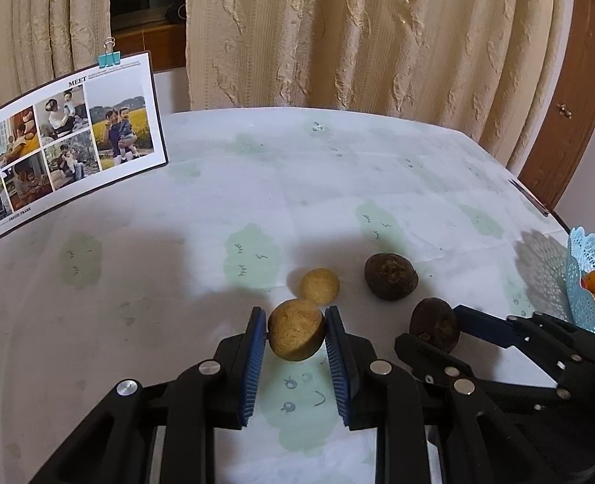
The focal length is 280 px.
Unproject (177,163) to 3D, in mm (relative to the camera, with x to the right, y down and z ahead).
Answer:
(-142, -93, 299)

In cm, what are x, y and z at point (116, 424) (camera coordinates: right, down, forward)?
(-4.5, 4.6, 4.7)

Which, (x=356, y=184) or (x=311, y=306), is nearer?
(x=311, y=306)

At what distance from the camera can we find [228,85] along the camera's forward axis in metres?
0.549

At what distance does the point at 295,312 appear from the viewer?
0.361 feet

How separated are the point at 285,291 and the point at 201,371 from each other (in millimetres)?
122

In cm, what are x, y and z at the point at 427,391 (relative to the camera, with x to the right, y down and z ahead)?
(4.0, 4.5, 6.9)

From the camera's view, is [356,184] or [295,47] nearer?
[356,184]

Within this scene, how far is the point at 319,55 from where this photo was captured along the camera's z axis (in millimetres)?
557

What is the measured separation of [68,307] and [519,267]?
43.1 centimetres

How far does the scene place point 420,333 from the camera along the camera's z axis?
0.157 meters

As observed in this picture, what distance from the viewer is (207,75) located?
0.510 meters

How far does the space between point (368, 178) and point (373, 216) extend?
70 mm

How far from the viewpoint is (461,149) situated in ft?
1.435

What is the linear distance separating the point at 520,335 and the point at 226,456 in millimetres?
187

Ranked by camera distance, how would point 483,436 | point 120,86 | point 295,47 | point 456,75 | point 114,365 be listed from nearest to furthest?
1. point 483,436
2. point 114,365
3. point 120,86
4. point 295,47
5. point 456,75

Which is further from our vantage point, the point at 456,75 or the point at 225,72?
the point at 456,75

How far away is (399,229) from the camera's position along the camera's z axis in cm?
25.5

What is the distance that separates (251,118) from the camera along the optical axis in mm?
372

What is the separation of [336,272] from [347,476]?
145mm

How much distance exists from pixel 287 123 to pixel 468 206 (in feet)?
0.908

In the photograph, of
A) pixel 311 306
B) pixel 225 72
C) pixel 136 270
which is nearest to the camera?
pixel 311 306

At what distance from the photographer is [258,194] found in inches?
10.61
